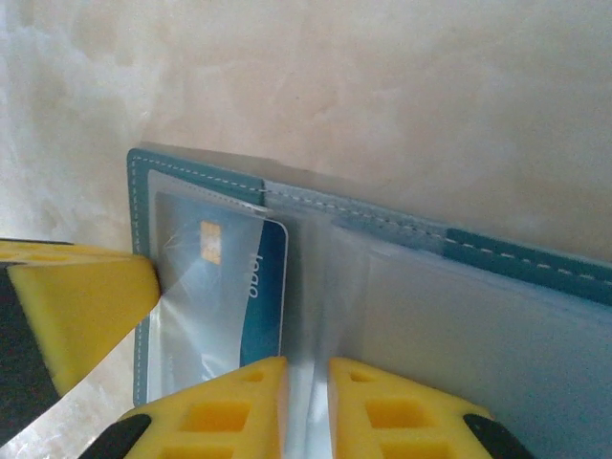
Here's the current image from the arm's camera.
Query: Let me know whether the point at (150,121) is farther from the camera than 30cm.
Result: no
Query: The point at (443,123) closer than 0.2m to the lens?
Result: yes
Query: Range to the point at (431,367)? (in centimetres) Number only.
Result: 7.8
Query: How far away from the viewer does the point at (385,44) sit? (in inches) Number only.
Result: 2.9
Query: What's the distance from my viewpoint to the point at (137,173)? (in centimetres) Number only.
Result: 12.3
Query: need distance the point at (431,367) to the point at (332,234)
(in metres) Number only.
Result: 0.035
